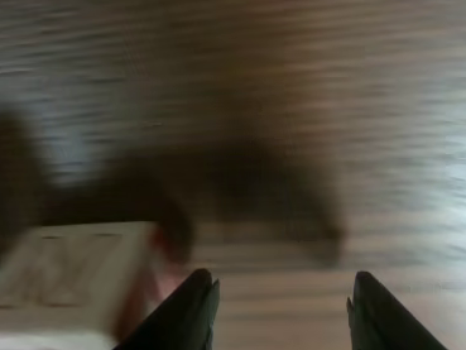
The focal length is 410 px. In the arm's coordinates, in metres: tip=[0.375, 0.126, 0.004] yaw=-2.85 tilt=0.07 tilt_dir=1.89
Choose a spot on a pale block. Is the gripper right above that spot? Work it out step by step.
Pale block: pixel (71, 276)
Going straight down, the gripper lands at: (280, 249)
Gap right in the image: about -0.042 m
Gap up in the image: about 0.012 m (as if seen from straight overhead; perspective puts the point's pixel below the landing spot)
Image right, in the arm's axes = (cos(yaw), sin(yaw)) = (cos(-2.85), sin(-2.85)) = (-0.958, -0.287)
Image up, in the arm's axes = (-sin(yaw), cos(yaw)) = (0.287, -0.958)
Move = gap right * image right + gap up * image up = -0.042 * (-0.958, -0.287) + 0.012 * (0.287, -0.958) = (0.044, 0.001) m
Goal = tip + move = (0.375, 0.126) + (0.044, 0.001) = (0.419, 0.127) m
Length of the move = sqrt(0.044^2 + 0.001^2) = 0.044 m
Lined up (within 0.02 m)? 0.044 >= 0.02, so no
